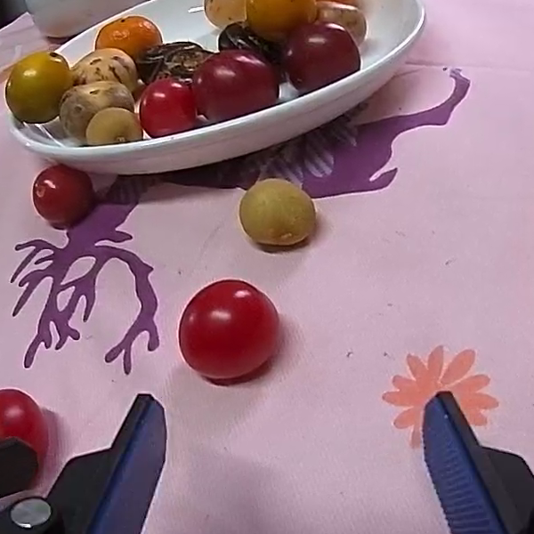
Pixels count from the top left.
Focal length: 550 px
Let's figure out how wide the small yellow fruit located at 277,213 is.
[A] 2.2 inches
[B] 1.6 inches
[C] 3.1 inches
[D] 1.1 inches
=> [D]
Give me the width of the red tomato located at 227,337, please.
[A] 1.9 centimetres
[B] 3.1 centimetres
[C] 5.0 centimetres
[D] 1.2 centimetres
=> [B]
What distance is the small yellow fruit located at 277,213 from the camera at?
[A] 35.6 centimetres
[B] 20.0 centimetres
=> [B]
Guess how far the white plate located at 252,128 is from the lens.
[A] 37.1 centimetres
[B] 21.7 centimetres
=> [B]
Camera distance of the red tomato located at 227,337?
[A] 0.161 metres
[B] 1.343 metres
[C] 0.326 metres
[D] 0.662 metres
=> [A]
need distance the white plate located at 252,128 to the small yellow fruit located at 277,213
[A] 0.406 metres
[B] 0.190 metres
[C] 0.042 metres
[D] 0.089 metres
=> [C]
